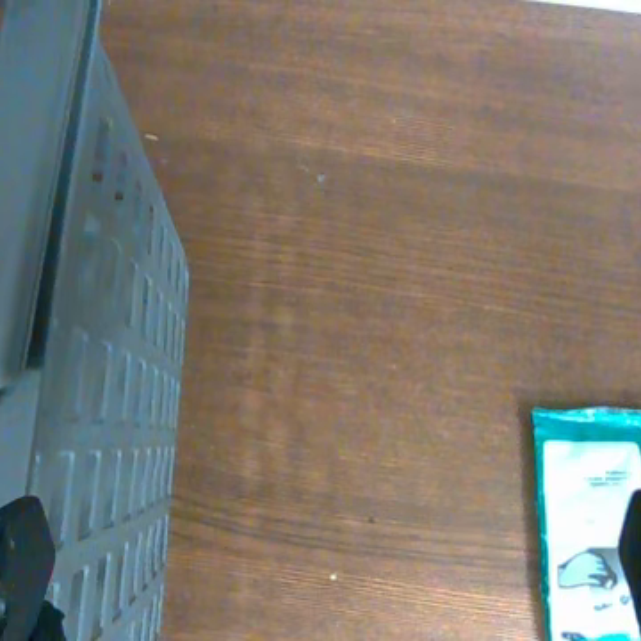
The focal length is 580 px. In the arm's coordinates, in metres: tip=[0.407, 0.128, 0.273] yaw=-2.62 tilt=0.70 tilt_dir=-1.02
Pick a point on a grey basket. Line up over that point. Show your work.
Grey basket: pixel (89, 444)
Where the gripper would land: (346, 479)
Error right in the image ≈ -0.078 m
Error up in the image ≈ 0.015 m
Image right, in the arm's axes = (cos(yaw), sin(yaw)) = (cos(-2.62), sin(-2.62)) = (-0.867, -0.498)
Image up, in the arm's axes = (-sin(yaw), cos(yaw)) = (0.498, -0.867)
Move = error right × image right + error up × image up = -0.078 × (-0.867, -0.498) + 0.015 × (0.498, -0.867) = (0.075, 0.026) m
New position = tip + move = (0.407, 0.128) + (0.075, 0.026) = (0.482, 0.154) m
Length of the move = √(0.075² + 0.026²) = 0.079 m
Lined up before the move (within 0.02 m)? 0.079 ≥ 0.02, so no
